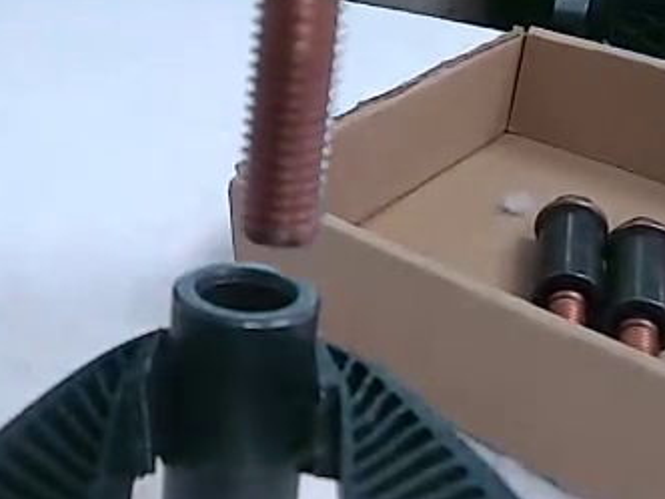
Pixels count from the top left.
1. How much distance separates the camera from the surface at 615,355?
Somewhere near 7.5 inches.
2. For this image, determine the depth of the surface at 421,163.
Close to 12.9 inches.
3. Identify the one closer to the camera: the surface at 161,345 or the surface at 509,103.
Pretty sure it's the surface at 161,345.
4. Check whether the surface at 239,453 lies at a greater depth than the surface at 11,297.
no
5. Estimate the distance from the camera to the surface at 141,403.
It's about 4.5 inches away.
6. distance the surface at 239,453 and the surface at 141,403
0.6 inches
